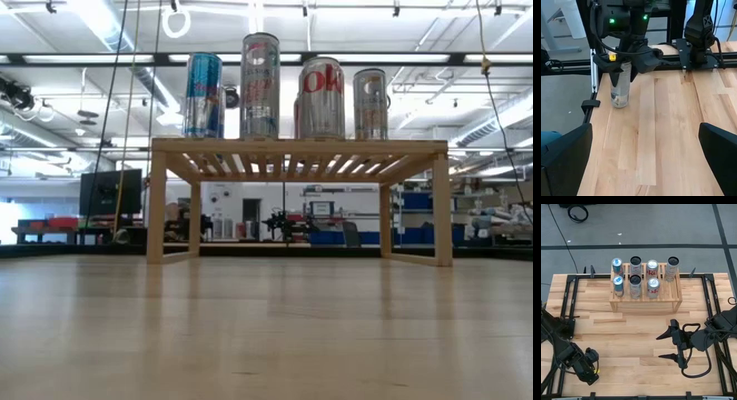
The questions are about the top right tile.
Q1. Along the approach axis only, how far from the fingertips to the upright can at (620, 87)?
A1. 36.7 centimetres.

